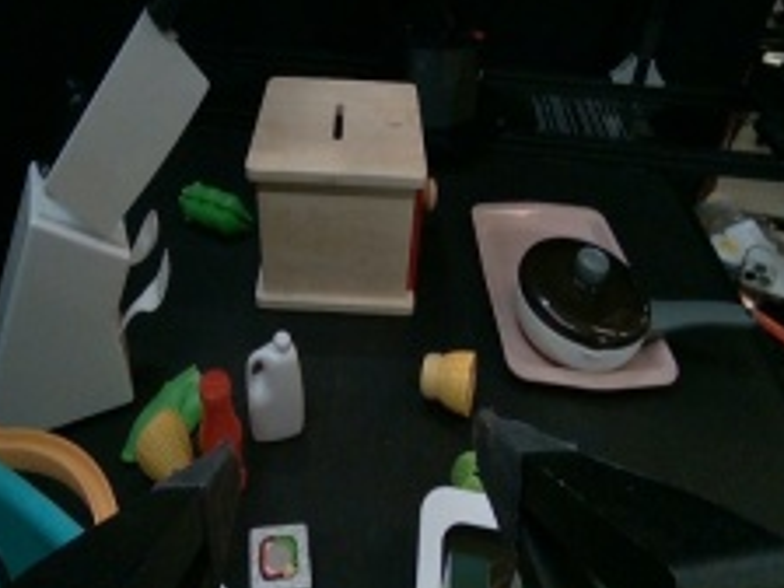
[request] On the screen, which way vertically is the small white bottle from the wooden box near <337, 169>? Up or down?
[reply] Down.
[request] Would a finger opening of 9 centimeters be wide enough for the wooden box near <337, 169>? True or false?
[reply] False.
